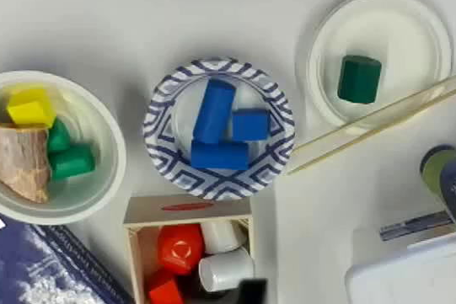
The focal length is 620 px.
Q1. The blue-patterned bowl at <209, 183> — how wide is it in reality?
A. 34.8 centimeters B. 15.0 centimeters C. 53.0 centimeters D. 22.9 centimeters
A1. B.

Q2. Along the viewing direction, how far away is the blue-patterned bowl at <209, 183>?
A. 115.5 centimeters B. 65.6 centimeters
A2. B.

